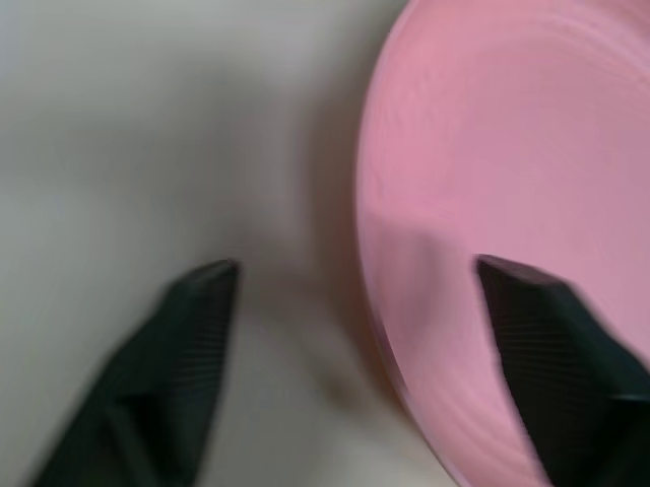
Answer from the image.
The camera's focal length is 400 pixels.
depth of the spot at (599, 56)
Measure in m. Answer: 0.17 m
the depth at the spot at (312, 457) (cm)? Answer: 11 cm
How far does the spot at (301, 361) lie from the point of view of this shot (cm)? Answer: 11 cm
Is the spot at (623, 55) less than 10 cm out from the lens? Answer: No
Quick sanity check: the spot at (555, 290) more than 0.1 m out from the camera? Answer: No
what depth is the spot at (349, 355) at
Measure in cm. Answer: 12 cm
